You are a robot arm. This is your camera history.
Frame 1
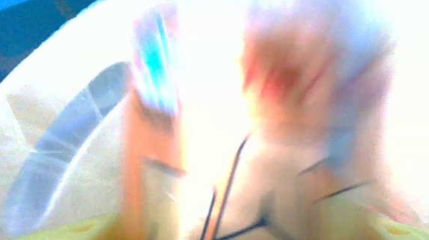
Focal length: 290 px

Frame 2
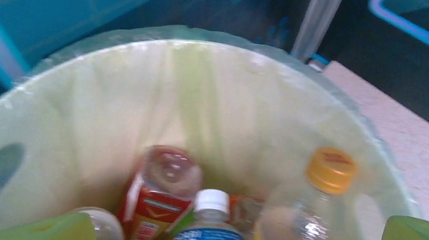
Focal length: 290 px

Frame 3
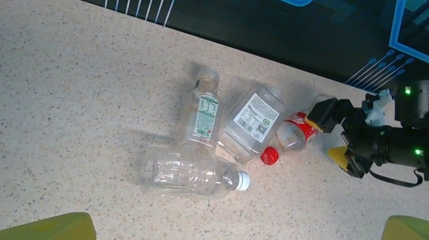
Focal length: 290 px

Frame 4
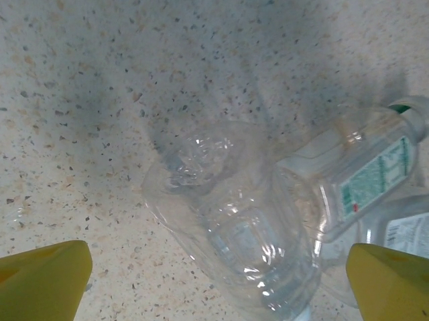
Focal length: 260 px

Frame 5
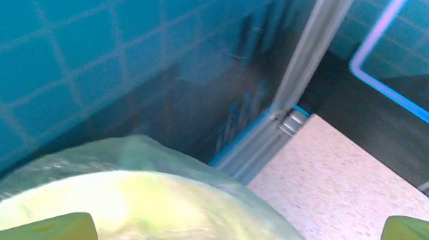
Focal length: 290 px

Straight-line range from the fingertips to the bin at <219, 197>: 10 centimetres.
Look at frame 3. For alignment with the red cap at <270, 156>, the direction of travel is right.
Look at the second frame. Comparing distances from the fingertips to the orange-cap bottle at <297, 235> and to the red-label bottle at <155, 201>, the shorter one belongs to the orange-cap bottle.
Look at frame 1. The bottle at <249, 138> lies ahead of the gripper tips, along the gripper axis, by 4 centimetres.
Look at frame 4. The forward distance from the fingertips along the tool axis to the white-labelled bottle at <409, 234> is 10 centimetres.
